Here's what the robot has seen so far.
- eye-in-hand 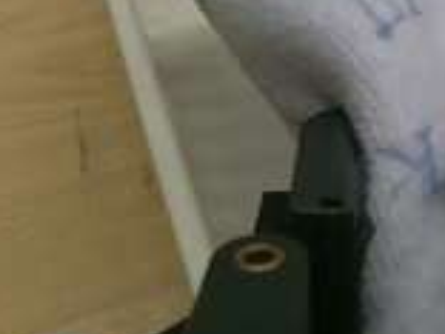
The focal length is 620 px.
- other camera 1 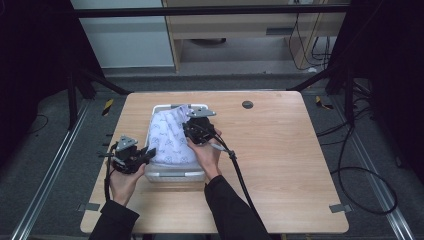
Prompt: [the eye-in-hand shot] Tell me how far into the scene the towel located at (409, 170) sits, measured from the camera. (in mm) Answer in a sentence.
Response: From the lens, the towel located at (409, 170) is about 87 mm away.

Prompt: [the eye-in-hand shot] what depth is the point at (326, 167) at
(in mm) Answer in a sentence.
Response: The estimated depth of the point at (326, 167) from the camera is 84 mm.

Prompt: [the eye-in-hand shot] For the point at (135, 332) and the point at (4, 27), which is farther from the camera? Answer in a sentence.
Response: Of the point at (135, 332) and the point at (4, 27), the one farther from the camera is the point at (4, 27).

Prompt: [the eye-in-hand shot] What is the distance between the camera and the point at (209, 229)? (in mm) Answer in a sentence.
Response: Measured from the camera, the point at (209, 229) is 218 mm away.

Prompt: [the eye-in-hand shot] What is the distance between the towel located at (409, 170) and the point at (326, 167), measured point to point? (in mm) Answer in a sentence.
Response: The segment joining the towel located at (409, 170) and the point at (326, 167) has a length of 13 mm.

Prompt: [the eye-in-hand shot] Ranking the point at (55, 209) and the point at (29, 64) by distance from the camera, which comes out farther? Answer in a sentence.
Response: Out of the point at (55, 209) and the point at (29, 64), the one further from the camera is the point at (29, 64).

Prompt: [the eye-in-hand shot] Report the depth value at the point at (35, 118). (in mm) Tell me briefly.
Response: The depth of the point at (35, 118) is 255 mm.

